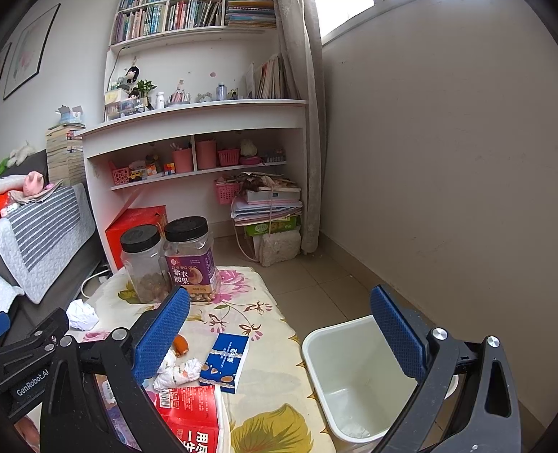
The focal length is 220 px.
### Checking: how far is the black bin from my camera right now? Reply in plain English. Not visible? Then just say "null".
null

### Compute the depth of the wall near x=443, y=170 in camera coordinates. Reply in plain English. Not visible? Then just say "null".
The wall near x=443, y=170 has a depth from the camera of 45.3 cm.

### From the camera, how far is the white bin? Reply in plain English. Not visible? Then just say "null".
The camera is separated from the white bin by 40.1 cm.

